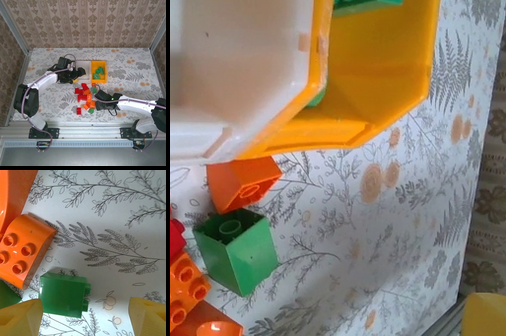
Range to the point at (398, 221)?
approx. 0.443 metres
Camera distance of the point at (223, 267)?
approx. 0.211 metres
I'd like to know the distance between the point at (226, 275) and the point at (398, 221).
approx. 0.265 metres
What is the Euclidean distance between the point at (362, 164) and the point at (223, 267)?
approx. 0.181 metres
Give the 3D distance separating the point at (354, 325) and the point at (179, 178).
approx. 0.277 metres
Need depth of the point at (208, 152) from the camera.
approx. 0.174 metres
